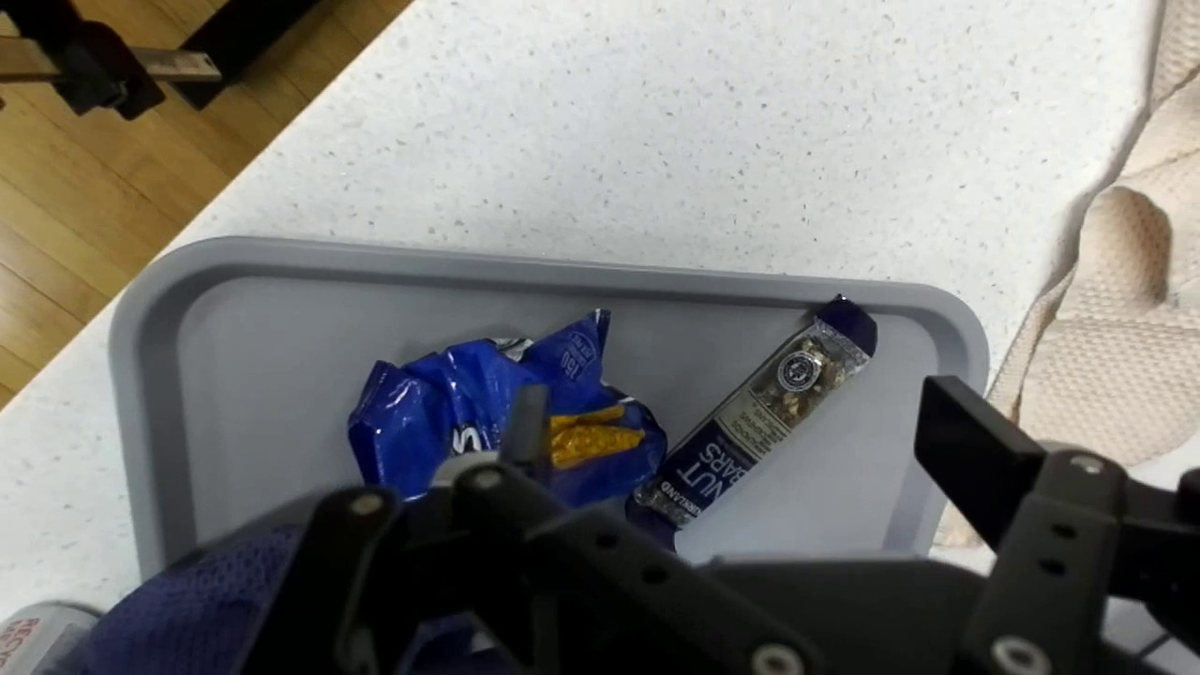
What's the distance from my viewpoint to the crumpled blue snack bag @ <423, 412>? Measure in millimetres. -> 282 mm
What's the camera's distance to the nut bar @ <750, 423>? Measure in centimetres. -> 33.8 cm
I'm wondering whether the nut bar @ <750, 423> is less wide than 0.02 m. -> no
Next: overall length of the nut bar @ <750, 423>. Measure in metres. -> 0.142 m
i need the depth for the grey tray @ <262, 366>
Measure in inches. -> 12.2 in
